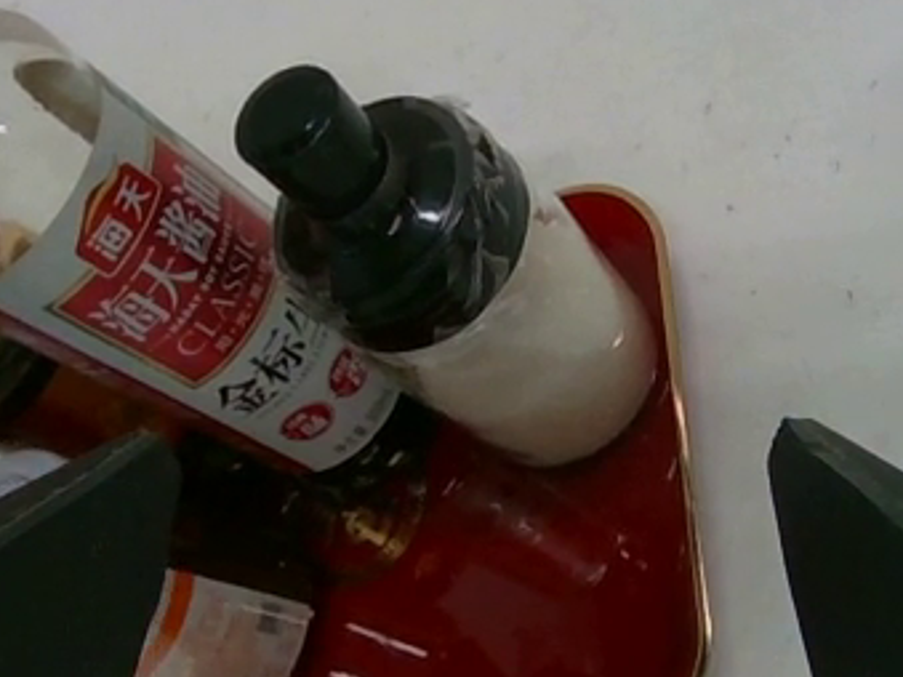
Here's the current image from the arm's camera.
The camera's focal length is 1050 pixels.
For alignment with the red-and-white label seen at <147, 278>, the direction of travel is left.
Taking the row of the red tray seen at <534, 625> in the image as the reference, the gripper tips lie above it.
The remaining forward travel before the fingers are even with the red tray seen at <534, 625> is 4.2 cm.
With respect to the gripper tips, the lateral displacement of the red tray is 1.3 cm to the right.
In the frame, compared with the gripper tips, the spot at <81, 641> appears lower.
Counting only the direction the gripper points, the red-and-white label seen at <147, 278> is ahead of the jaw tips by 7.8 cm.
